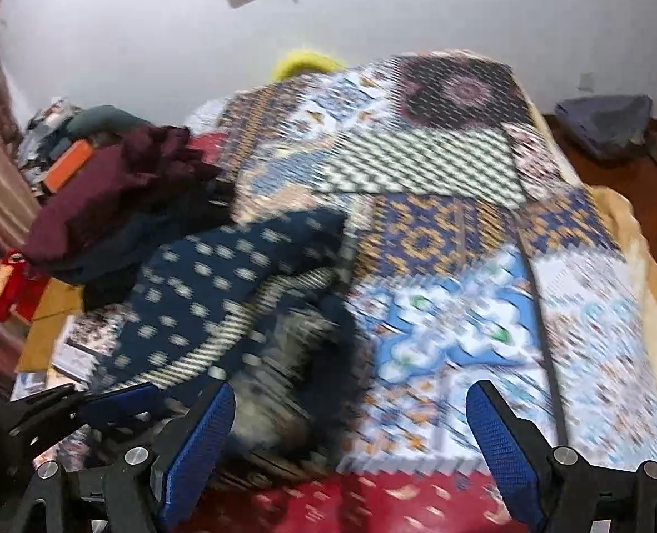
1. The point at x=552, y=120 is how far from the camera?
Around 46.3 inches.
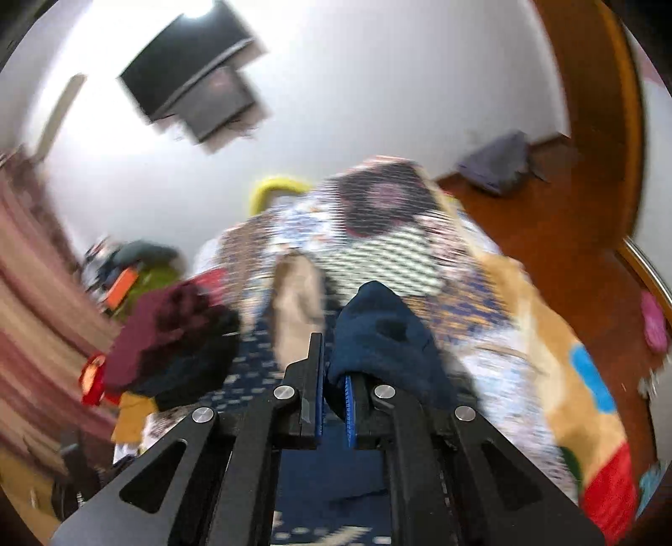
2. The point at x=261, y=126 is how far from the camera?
Around 47.5 inches.
